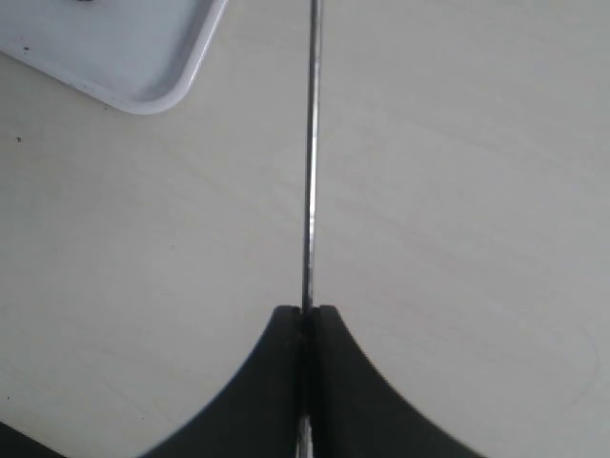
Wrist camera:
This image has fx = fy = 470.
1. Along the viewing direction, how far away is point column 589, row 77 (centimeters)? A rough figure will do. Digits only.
23
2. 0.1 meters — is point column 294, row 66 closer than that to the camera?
no
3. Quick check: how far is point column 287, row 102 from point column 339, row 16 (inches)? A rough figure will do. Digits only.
2
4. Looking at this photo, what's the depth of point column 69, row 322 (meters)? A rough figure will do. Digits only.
0.28
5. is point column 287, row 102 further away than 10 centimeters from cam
yes
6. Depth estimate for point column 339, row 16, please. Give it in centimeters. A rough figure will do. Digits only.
25
